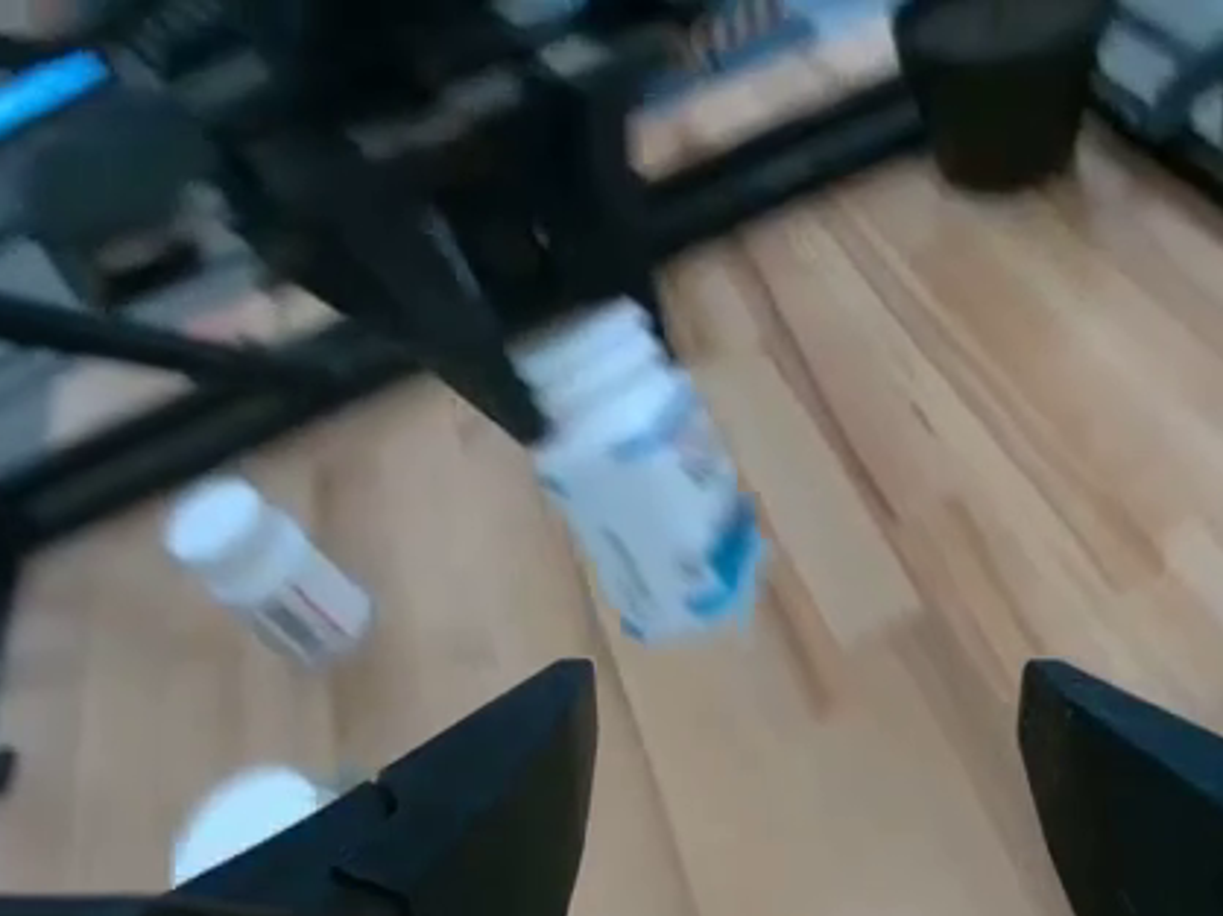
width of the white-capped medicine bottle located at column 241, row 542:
0.046 metres
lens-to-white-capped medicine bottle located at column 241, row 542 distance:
0.414 metres
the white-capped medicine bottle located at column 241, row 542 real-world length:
0.104 metres
